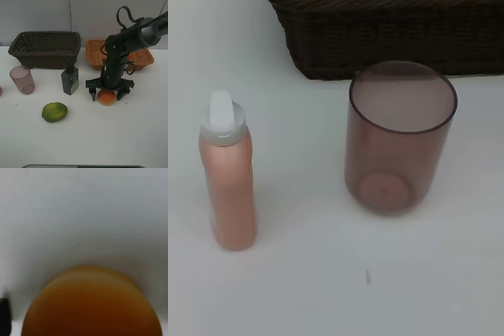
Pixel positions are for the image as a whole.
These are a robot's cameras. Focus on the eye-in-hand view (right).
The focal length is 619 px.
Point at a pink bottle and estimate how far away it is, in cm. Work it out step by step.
Location: (227, 176)
Endpoints: (205, 172), (252, 168)
Span in pixels = sqrt((252 - 205)^2 + (172 - 168)^2) = 47 px
True span ≈ 2.9 cm
Distance = focal length * true span / span in pixels = 619 * 2.9 / 47 = 38.2 cm
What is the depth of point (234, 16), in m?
0.62
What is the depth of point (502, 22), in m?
0.49
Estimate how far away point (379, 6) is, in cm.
46.6
